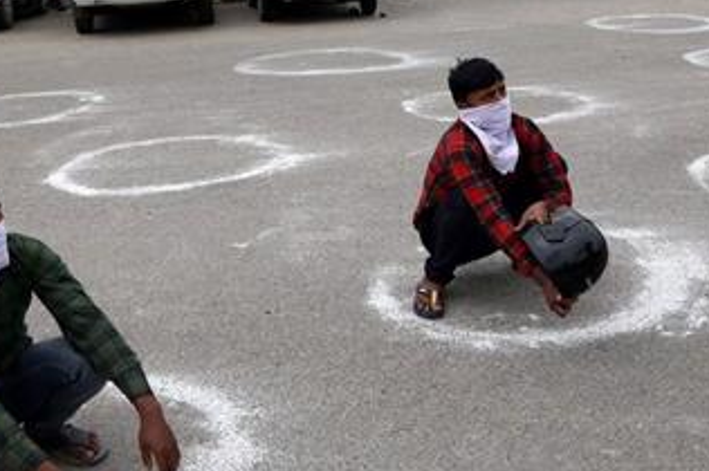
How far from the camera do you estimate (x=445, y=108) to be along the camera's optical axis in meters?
8.09

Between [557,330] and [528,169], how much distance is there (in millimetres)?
671

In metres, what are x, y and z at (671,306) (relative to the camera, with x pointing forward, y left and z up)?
(4.27, -1.32, -0.30)

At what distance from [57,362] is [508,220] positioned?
65.9 inches

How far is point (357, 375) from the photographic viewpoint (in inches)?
151

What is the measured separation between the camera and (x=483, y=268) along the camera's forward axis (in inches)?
192

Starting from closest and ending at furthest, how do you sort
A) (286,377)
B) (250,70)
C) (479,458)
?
(479,458), (286,377), (250,70)

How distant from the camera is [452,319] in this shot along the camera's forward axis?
168 inches

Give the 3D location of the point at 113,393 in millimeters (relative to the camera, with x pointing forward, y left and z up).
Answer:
(3906, 865, -568)

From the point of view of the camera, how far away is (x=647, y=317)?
164 inches

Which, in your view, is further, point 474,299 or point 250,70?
point 250,70

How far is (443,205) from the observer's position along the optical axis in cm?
425

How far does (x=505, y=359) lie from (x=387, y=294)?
832 mm

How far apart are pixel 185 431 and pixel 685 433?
5.36 feet

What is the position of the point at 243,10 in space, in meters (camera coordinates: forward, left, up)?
(15.89, 1.68, 3.44)

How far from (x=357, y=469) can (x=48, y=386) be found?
3.17 ft

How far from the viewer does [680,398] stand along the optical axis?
3514 millimetres

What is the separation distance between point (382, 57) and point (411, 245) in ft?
19.6

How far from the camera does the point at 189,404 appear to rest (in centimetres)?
373

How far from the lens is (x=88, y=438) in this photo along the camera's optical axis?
11.2 ft

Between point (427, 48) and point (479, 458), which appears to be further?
point (427, 48)

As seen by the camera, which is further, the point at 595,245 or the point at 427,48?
the point at 427,48

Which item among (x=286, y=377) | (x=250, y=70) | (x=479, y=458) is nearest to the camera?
(x=479, y=458)
